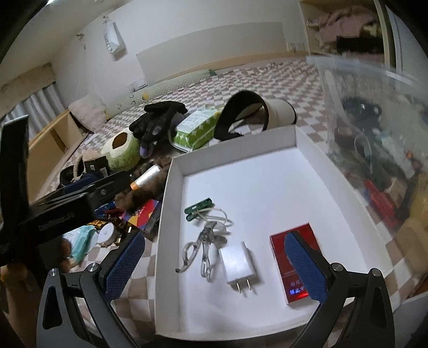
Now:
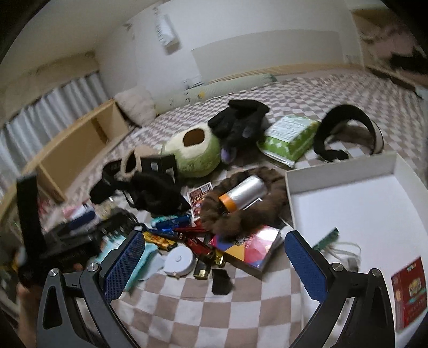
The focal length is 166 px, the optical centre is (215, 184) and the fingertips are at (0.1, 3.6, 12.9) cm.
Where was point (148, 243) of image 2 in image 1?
[89, 225]
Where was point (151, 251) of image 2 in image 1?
[90, 231]
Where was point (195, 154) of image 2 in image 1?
[119, 154]
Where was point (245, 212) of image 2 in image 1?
[136, 191]
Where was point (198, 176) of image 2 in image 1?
[126, 170]
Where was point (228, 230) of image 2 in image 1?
[126, 204]
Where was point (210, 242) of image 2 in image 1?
[121, 217]
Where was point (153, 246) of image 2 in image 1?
[92, 227]
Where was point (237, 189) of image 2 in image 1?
[142, 176]
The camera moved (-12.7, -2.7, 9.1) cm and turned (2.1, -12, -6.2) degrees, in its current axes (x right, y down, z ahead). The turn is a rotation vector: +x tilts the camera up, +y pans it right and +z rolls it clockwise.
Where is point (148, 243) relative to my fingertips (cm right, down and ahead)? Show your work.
Match in image 1: (89, 225)
Lens distortion: noticeable, but triangulation still works here
Without the rotation = (89, 225) rotated by (-2.1, 12, 6.2) degrees = (133, 216)
Disparity in y = 216 - 243 = -27 px
Pixels from centre = 216 - 184 = 32 px
Depth = (focal length * move down - pixels from centre * move ahead) / disparity = (166 * (-2.7) - 32 * 9.1) / (-27) = (-448.2 - 291.2) / (-27) = -739.4 / (-27) = 27.4 cm
Right of the camera: about -12.5 cm
Down from the camera: about 10.9 cm
From the fingertips = (right, down, depth) - fingertips = (-12.5, 10.9, 27.4) - (0.1, 3.6, 12.9) = (-12.6, 7.3, 14.5) cm
Between the fingers? no
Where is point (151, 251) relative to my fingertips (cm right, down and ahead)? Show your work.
Match in image 1: (90, 231)
Lens distortion: noticeable, but triangulation still works here
Without the rotation = (90, 231) rotated by (-2.1, 12, 6.2) degrees = (133, 221)
Disparity in y = 221 - 251 = -30 px
Pixels from centre = 221 - 184 = 37 px
Depth = (focal length * move down - pixels from centre * move ahead) / disparity = (166 * (-2.7) - 37 * 9.1) / (-30) = (-448.2 - 336.7) / (-30) = -784.9 / (-30) = 26.2 cm
Right of the camera: about -11.5 cm
Down from the camera: about 12.0 cm
From the fingertips = (right, down, depth) - fingertips = (-11.5, 12.0, 26.2) - (0.1, 3.6, 12.9) = (-11.6, 8.4, 13.3) cm
Between the fingers? no
